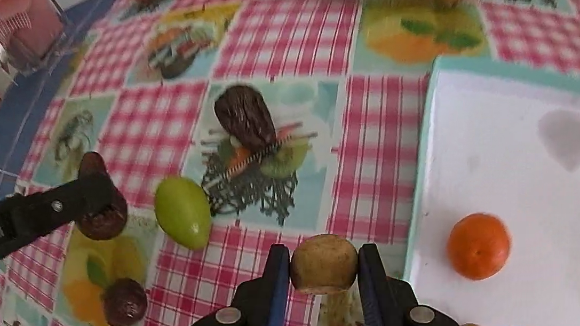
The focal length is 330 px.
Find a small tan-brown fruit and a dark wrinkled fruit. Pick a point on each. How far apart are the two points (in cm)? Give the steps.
Small tan-brown fruit: at (323, 263), depth ≈ 11.1 cm
Dark wrinkled fruit: at (244, 122), depth ≈ 22.1 cm
Difference in the image plane ≈ 8.4 cm
Depth difference = 22.1 - 11.1 = 11.0 cm
Straight-line distance = sqrt(difference in the image plane^2 + depth difference^2) = sqrt(8.4^2 + 11.0^2) = 13.8 cm
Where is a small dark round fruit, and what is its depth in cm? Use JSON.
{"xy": [125, 304], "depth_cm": 17.7}
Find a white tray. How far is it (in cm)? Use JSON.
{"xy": [560, 176], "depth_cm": 17.6}
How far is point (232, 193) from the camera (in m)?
0.23
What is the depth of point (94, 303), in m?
0.21
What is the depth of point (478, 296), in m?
0.16
